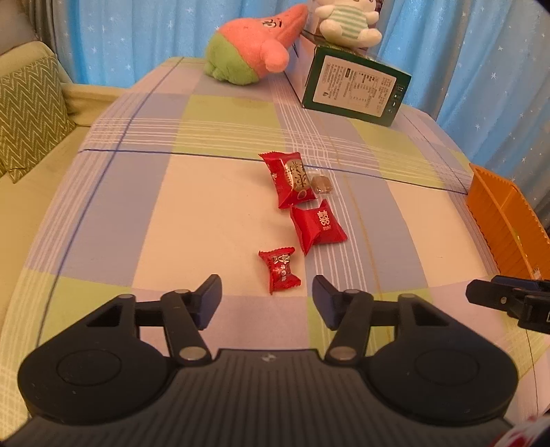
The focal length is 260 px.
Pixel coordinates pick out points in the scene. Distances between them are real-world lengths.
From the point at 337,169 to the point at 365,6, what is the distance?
32.9cm

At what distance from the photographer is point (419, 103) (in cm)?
68.2

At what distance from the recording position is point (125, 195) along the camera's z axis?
23.9cm

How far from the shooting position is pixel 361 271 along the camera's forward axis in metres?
0.236

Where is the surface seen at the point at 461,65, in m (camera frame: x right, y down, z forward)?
(0.630, -0.495, 0.544)

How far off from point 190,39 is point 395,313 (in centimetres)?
93.0

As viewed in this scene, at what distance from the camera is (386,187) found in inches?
13.16

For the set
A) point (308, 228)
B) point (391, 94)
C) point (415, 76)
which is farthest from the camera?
point (415, 76)

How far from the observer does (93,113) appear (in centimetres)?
81.1

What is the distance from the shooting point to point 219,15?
60.3 cm

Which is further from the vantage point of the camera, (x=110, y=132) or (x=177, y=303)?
(x=110, y=132)

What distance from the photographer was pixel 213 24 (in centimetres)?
62.9

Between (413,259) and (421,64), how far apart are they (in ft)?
2.355

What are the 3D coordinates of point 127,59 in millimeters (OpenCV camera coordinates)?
(-585, -653, 797)

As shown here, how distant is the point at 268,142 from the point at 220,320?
0.798 feet

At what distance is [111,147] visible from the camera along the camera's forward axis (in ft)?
0.922

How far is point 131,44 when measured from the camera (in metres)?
0.744

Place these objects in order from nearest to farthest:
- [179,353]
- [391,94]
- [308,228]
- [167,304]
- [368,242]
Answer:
[179,353] → [167,304] → [308,228] → [368,242] → [391,94]

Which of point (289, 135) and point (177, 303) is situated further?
point (289, 135)

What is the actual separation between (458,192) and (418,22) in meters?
0.594

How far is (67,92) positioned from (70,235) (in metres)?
1.008

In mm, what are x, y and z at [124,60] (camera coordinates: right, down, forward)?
(-602, -654, 801)

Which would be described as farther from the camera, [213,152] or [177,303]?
[213,152]
